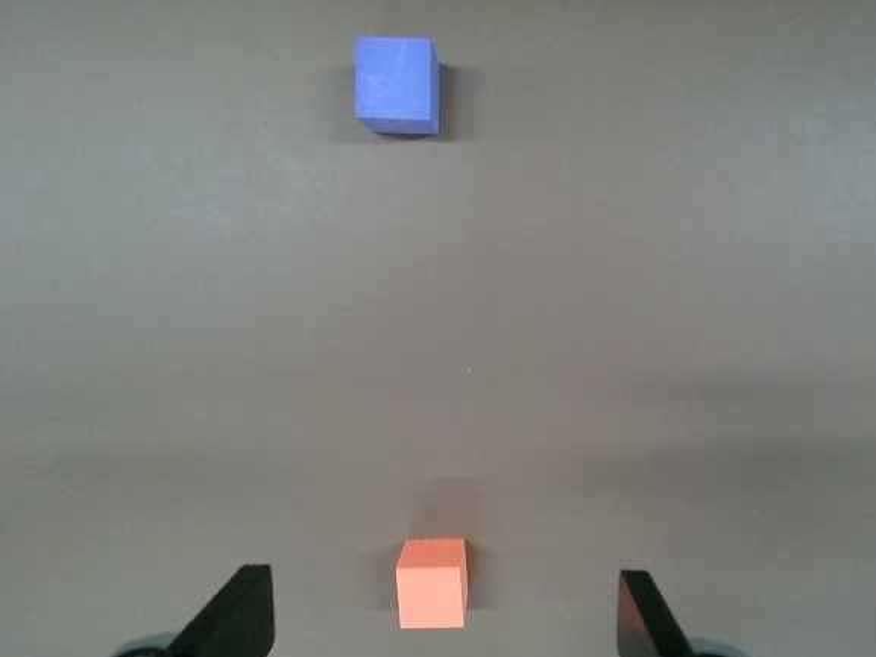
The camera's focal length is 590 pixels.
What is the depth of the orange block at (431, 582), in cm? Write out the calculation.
Physical size: about 8.2 cm
Endpoints: (431, 539), (431, 627)
Size in pixels = 627 - 539 = 88 px
Depth = focal length * physical size / size in pixels = 590 * 8.2 / 88 = 55.0 cm
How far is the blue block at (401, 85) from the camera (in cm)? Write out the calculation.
Physical size: about 6.5 cm
Endpoints: (356, 85), (438, 85)
Size in pixels = 438 - 356 = 82 px
Depth = focal length * physical size / size in pixels = 590 * 6.5 / 82 = 46.8 cm
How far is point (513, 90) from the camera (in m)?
0.52
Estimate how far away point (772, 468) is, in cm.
58.2
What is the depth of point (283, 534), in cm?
60.6
